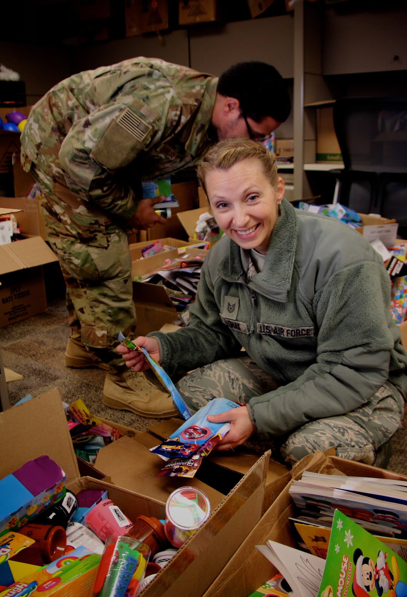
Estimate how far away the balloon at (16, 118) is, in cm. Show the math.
Opposite edges: (8, 121), (21, 112)
True span ≈ 11.4 cm
Span in pixels = √((21 - 8)² + (121 - 112)²) = 16 px
Focal length ≈ 460 px
Depth = focal length × true span / span in pixels = 460 × 11.4 / 16 = 327.8 cm
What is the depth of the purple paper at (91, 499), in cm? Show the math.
Opposite edges: (75, 496), (107, 496)
True span ≈ 7.3 cm
Span in pixels = 107 - 75 = 32 px
Depth = focal length × true span / span in pixels = 460 × 7.3 / 32 = 104.9 cm
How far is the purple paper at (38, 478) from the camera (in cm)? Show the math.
Opposite edges: (25, 487), (53, 461)
True span ≈ 8.2 cm
Span in pixels = √((53 - 25)² + (487 - 461)²) = 38 px
Depth = focal length × true span / span in pixels = 460 × 8.2 / 38 = 99.3 cm
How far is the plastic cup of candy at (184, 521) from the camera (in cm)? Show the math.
Opposite edges: (180, 487), (179, 547)
True span ≈ 11.9 cm
Span in pixels = √((180 - 179)² + (547 - 487)²) = 60 px
Depth = focal length × true span / span in pixels = 460 × 11.9 / 60 = 91.2 cm
